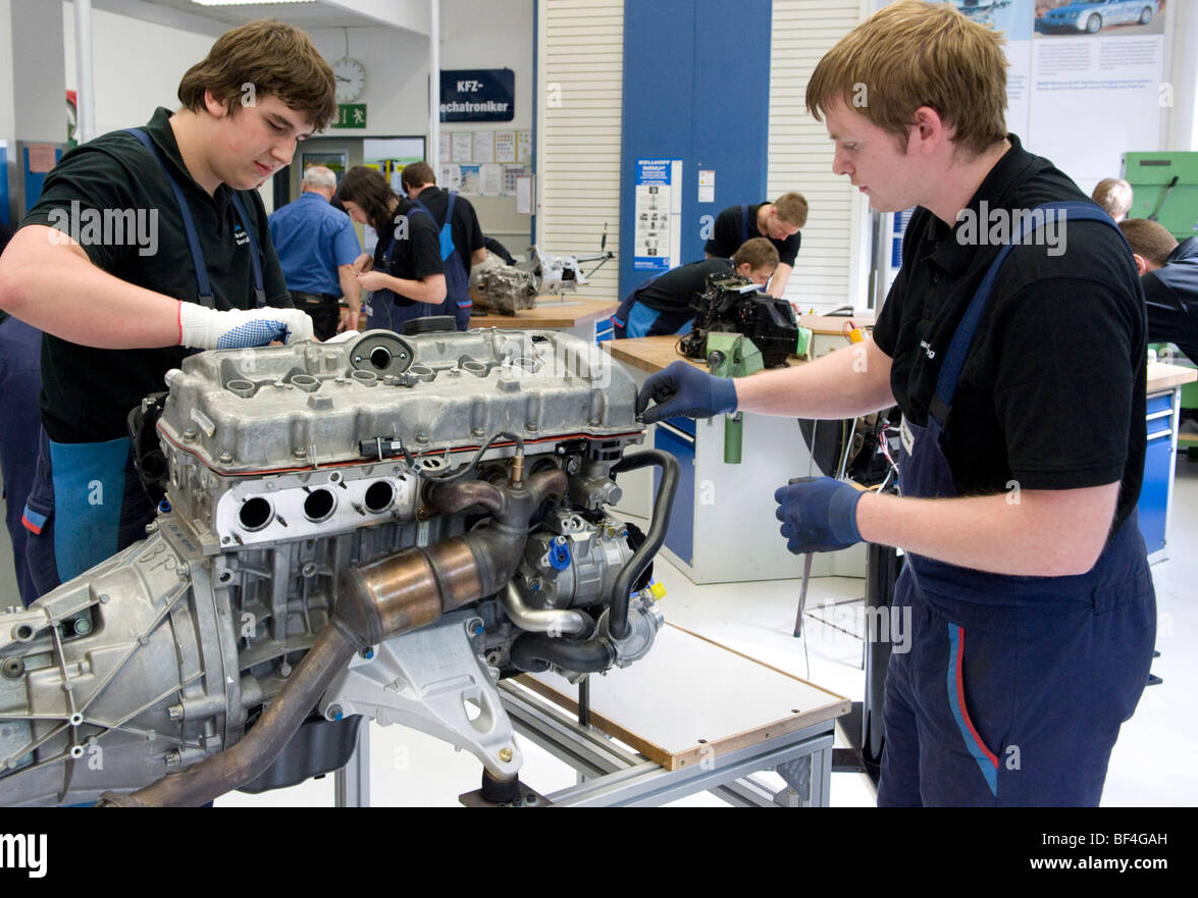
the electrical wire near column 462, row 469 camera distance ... 2.2 m
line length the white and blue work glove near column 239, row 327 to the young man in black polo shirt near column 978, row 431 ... 1.1 m
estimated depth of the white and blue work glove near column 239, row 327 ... 2.4 m
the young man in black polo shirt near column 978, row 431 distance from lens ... 2.2 m
